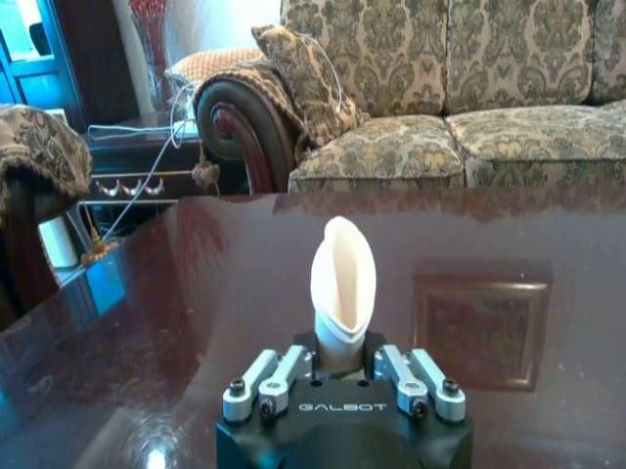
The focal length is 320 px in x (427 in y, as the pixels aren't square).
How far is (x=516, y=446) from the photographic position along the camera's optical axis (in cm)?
18.7

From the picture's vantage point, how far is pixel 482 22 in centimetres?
123.0

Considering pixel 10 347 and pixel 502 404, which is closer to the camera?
pixel 502 404

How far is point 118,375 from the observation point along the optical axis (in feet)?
0.870

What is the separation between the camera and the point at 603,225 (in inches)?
15.13

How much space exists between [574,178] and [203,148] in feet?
3.505

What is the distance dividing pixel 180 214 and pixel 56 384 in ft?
1.003

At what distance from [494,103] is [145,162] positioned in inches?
54.46

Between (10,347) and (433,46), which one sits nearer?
(10,347)

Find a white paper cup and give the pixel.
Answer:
(342,279)

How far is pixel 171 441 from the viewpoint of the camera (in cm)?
21.1

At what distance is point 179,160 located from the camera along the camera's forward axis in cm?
117.7

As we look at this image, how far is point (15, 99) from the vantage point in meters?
1.772

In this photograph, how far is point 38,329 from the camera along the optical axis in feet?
1.064

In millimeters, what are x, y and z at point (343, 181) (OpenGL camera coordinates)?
(80, 127, -918)

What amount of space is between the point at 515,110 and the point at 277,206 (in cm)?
102.3

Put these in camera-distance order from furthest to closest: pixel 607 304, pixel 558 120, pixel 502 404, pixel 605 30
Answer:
pixel 605 30 → pixel 558 120 → pixel 607 304 → pixel 502 404

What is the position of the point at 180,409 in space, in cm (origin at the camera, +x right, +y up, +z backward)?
(-10.0, -9.4, -23.2)
